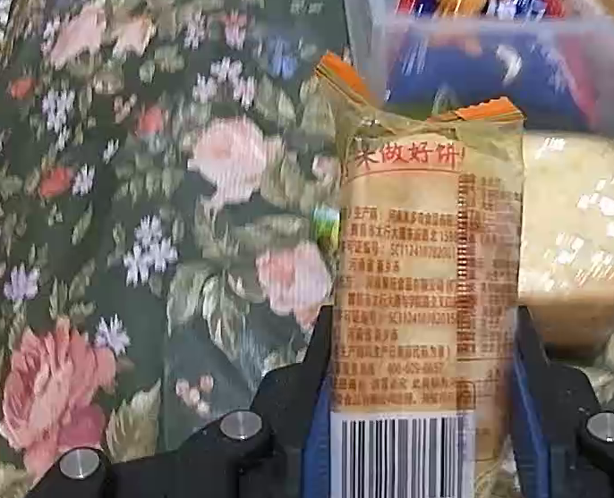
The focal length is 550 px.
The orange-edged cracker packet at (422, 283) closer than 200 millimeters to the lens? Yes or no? yes
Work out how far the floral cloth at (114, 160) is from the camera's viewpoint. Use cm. about 24.1 centimeters
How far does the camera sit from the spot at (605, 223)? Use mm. about 165 millimeters
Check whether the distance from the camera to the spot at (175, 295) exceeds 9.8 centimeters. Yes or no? yes
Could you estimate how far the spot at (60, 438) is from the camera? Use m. about 0.177 meters
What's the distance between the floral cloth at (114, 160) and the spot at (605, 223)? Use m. about 0.206 meters
